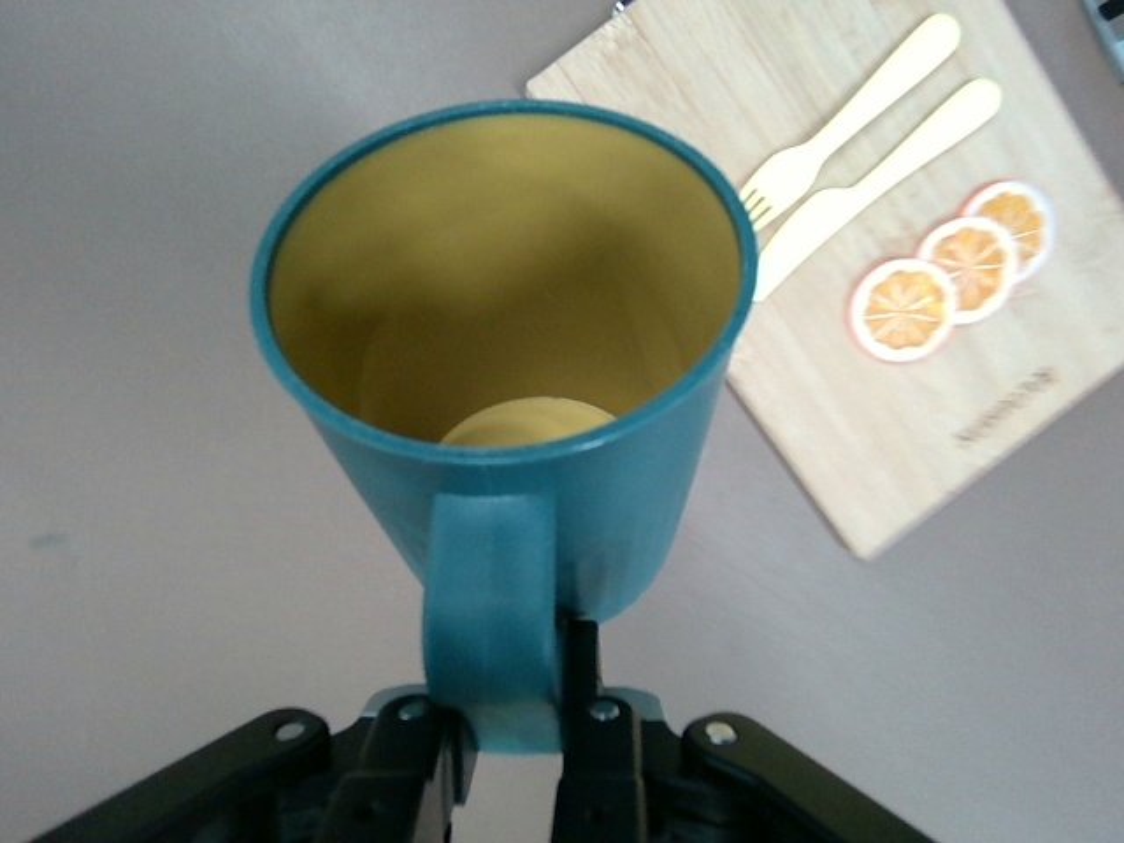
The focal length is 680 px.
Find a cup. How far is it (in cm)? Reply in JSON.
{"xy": [501, 297], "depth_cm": 16.3}
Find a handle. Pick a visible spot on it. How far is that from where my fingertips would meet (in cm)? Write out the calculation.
Where the fingertips would meet: pixel (524, 686), depth: about 16.4 cm
Handle: pixel (489, 636), depth: about 9.5 cm
Ahead = object depth - fingertip depth = 9.5 - 16.4 = -6.9 cm
Right of the fingertips: about -0.1 cm
Down from the fingertips: about -3.3 cm
Straight-line distance = sqrt(ahead^2 + right^2 + down^2) = sqrt((-6.9)^2 + (-0.1)^2 + (-3.3)^2) = 7.6 cm
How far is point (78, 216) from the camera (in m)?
0.356
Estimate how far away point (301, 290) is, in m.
0.126
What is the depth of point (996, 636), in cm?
43.3
